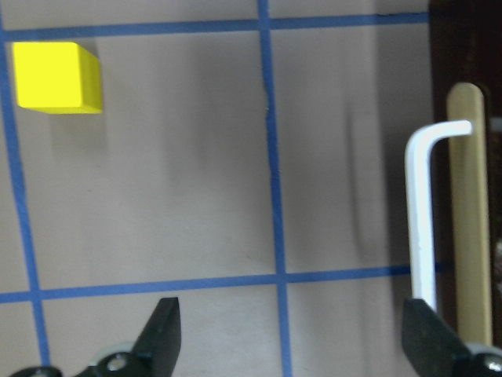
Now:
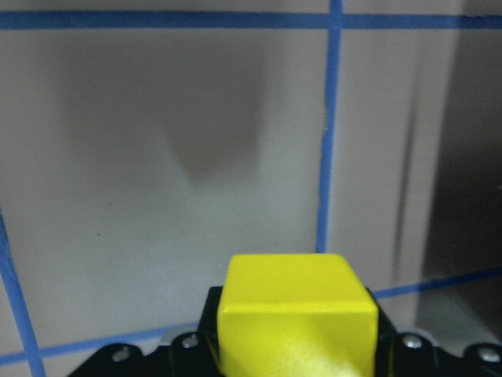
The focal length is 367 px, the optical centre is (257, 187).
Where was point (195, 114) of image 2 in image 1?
[162, 100]
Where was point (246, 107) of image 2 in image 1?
[204, 95]
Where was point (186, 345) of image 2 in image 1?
on the gripper
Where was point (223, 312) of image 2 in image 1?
moved
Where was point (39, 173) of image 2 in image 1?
[43, 145]
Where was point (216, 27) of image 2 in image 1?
[177, 33]
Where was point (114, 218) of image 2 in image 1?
[97, 185]
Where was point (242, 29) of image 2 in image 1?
[197, 34]
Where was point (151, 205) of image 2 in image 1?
[127, 176]
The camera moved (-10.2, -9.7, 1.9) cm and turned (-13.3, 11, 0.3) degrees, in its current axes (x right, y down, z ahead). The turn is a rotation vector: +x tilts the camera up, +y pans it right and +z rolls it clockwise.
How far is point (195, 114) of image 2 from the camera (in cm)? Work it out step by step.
Same point in image 1: (162, 100)
Lens distortion: small
With the camera's turn undone = (162, 100) rotated by (13.3, -11, -0.3) degrees = (68, -8)
Parallax in x = 68 - 195 = -127 px
Pixels from centre = 68 - 257 = -189 px
Depth = (focal length · move right - pixels from centre · move ahead) / parallax = (367 · (-10.2) - (-189) · 1.9) / (-127) = (-3743.4 - (-359.1)) / (-127) = -3384.3 / (-127) = 26.6 cm
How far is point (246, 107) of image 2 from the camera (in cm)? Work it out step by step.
Same point in image 1: (204, 95)
Lens distortion: small
With the camera's turn undone = (204, 95) rotated by (13.3, -11, -0.3) degrees = (119, -10)
Parallax in x = 119 - 246 = -127 px
Pixels from centre = 119 - 257 = -138 px
Depth = (focal length · move right - pixels from centre · move ahead) / parallax = (367 · (-10.2) - (-138) · 1.9) / (-127) = (-3743.4 - (-262.2)) / (-127) = -3481.2 / (-127) = 27.4 cm
